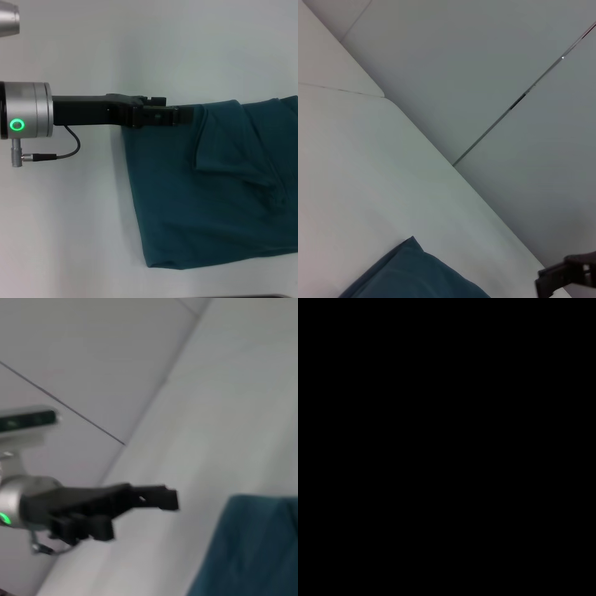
- the point at (164, 493) compared to the shirt seen at (289, 560), nearer: the shirt seen at (289, 560)
- the point at (272, 387) compared to the point at (105, 483), nearer: the point at (272, 387)
- the point at (294, 571) compared to the point at (170, 359), nearer: the point at (294, 571)
